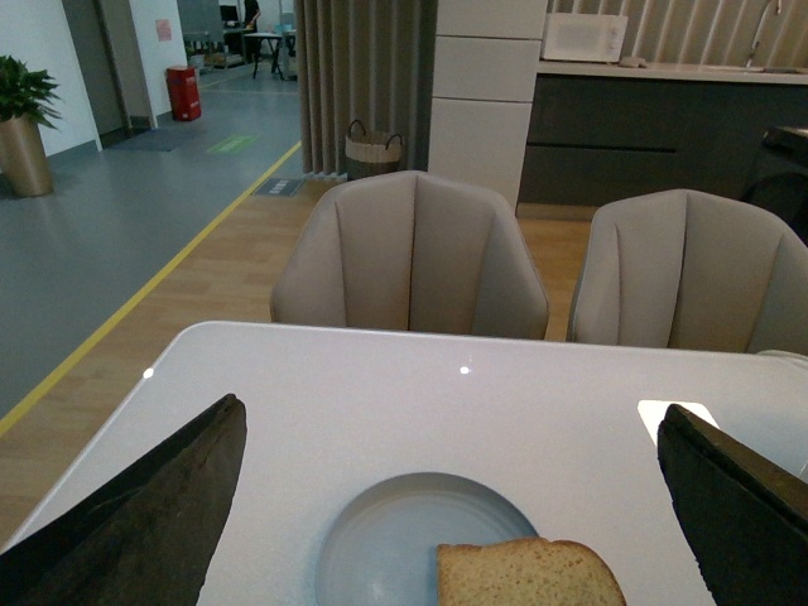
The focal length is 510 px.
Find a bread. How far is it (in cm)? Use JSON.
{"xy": [532, 575], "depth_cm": 39.2}
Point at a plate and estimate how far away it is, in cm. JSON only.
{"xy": [392, 542], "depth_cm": 45.5}
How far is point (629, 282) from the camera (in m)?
0.865
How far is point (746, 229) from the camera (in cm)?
87.8
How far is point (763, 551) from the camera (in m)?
0.073
